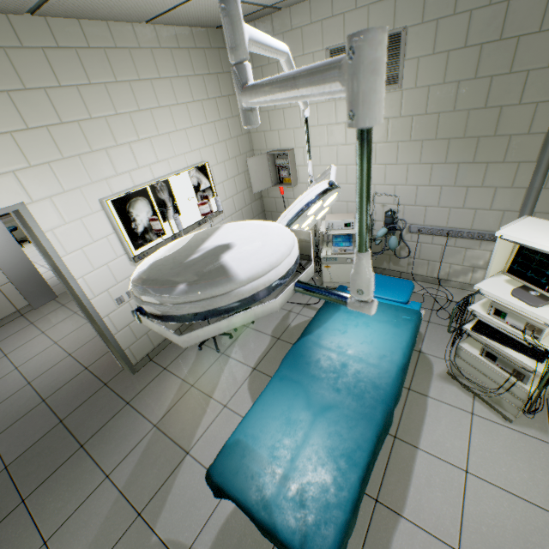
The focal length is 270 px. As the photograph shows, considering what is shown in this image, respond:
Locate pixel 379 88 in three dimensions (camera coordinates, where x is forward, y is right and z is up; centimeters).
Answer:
(44, 17, 30)

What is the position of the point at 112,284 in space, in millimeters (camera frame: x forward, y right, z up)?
(2910, -1714, -105)

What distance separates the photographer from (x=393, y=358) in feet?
6.22

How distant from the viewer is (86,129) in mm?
2451

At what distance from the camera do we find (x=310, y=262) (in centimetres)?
478

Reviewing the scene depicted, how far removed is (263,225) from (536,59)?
2.99m

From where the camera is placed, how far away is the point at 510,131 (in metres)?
2.60

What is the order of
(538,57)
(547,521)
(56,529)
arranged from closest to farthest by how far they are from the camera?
(547,521) < (56,529) < (538,57)

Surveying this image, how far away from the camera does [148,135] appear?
292cm

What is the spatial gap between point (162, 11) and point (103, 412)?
394cm

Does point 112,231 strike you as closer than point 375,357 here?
No

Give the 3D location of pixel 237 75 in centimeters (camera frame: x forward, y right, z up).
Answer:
(84, -11, 60)

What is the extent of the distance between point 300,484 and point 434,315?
2728mm

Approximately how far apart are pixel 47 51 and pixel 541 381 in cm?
429

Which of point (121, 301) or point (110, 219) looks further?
point (121, 301)

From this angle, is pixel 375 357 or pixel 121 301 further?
pixel 121 301

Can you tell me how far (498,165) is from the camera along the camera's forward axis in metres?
2.77

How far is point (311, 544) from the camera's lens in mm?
1188

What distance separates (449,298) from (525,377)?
1.63 m

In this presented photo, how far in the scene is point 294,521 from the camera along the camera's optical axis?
4.14 ft

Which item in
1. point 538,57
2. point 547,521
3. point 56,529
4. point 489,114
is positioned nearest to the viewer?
point 547,521

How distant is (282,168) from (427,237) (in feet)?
7.38

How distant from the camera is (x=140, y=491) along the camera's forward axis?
2.26 meters
